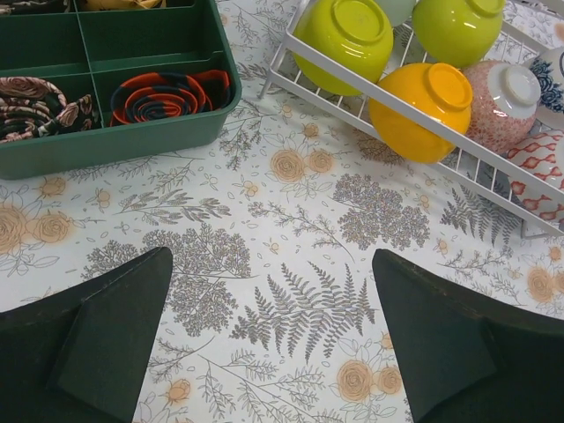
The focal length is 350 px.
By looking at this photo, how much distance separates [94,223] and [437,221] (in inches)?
15.11

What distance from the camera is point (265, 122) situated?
394 mm

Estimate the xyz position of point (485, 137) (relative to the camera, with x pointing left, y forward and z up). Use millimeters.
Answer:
(-239, 389, 87)

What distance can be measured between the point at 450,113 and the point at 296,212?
7.07 inches

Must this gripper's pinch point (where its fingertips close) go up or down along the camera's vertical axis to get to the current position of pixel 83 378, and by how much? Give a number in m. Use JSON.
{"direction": "down", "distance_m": 0.022}

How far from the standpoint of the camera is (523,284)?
43.8 cm

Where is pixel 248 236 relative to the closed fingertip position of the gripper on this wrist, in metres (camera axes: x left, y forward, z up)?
(0.027, 0.209, -0.005)

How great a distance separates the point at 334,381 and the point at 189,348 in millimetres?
148

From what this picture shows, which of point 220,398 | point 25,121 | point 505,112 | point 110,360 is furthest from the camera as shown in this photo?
point 505,112

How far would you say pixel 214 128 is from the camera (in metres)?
0.323

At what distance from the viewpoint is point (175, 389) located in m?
0.308

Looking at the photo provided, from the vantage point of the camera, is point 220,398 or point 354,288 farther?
point 354,288

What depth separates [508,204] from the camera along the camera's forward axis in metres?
0.391

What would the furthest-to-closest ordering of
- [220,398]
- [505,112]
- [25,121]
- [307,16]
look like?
1. [505,112]
2. [307,16]
3. [220,398]
4. [25,121]

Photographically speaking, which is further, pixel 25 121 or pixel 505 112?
pixel 505 112

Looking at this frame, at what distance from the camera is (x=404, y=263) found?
0.120 metres

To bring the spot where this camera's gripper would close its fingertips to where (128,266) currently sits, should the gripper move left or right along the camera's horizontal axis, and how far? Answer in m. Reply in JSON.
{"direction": "left", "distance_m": 0.049}

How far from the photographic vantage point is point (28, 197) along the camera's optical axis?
0.313 metres

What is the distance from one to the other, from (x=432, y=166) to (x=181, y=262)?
0.292 m

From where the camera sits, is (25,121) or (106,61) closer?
(25,121)

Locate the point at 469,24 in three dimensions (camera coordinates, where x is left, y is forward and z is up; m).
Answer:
(-0.222, 0.391, 0.218)

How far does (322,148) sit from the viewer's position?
0.405 m

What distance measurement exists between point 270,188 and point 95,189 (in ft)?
0.572

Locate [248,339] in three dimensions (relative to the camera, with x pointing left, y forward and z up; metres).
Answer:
(0.026, 0.334, -0.121)

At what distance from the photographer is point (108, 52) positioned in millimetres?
346

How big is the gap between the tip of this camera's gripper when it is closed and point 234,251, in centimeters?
20.6

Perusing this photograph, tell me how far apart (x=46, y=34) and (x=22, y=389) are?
343 millimetres
